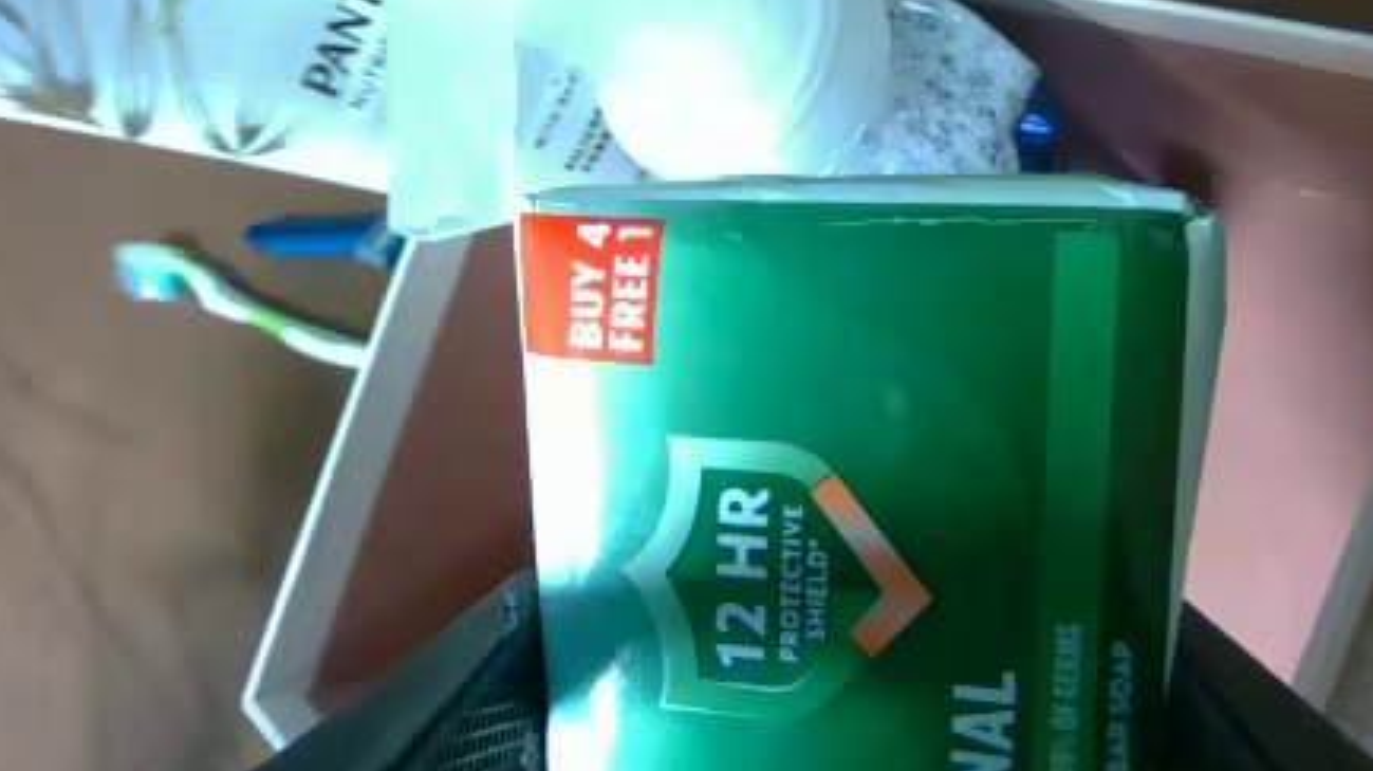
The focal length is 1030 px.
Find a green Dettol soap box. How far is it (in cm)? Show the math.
Pixel: (867, 372)
Edges: (538, 525), (1191, 515)
Size in pixels = √((1191 - 538)² + (525 - 515)²) = 653 px
Physical size ≈ 4.7 cm
Distance from the camera = focal length · physical size / size in pixels = 1030 · 4.7 / 653 = 7.4 cm
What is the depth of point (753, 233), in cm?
7.0
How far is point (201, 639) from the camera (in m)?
0.39
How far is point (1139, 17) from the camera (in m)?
0.15
